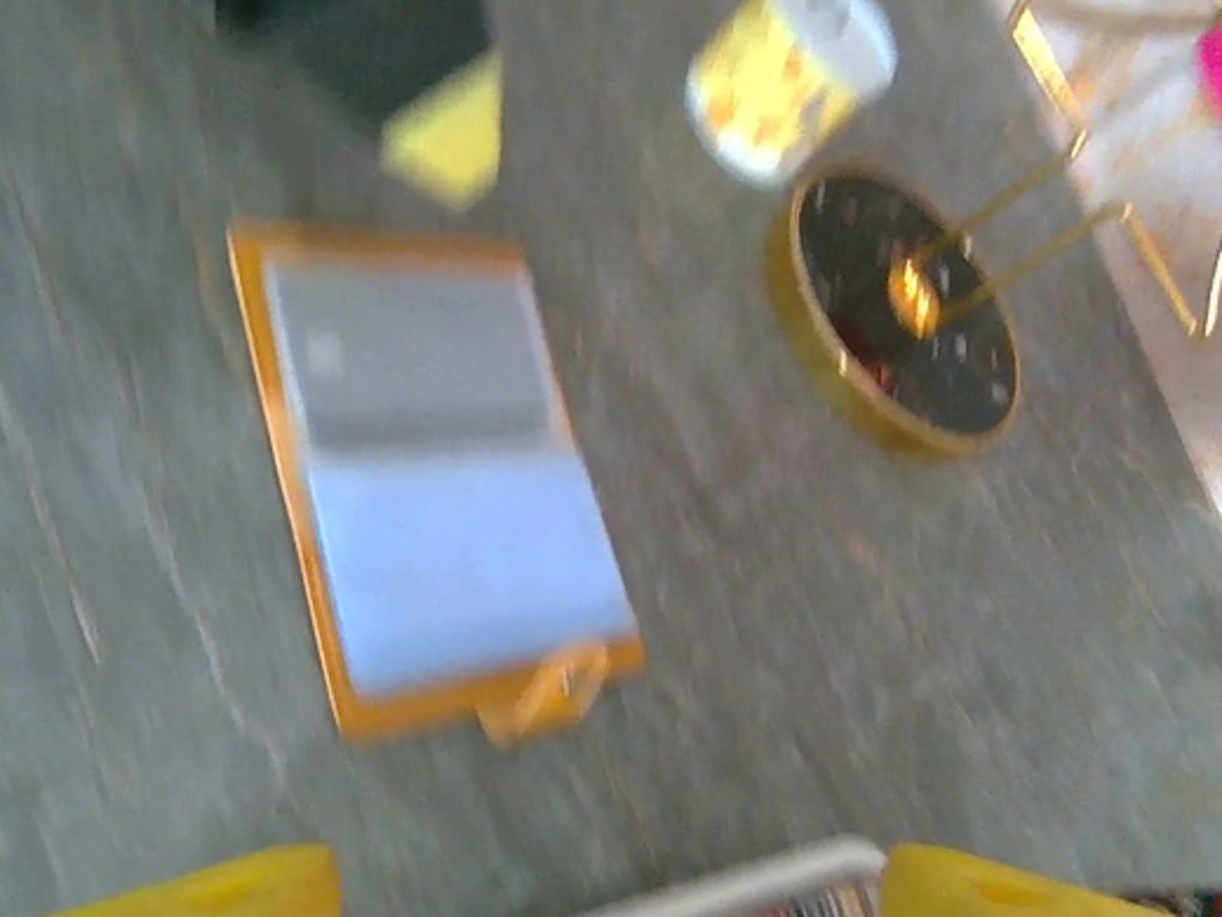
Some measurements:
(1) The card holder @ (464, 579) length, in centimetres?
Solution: around 18 centimetres
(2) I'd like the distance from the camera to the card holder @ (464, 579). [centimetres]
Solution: It's about 28 centimetres away.
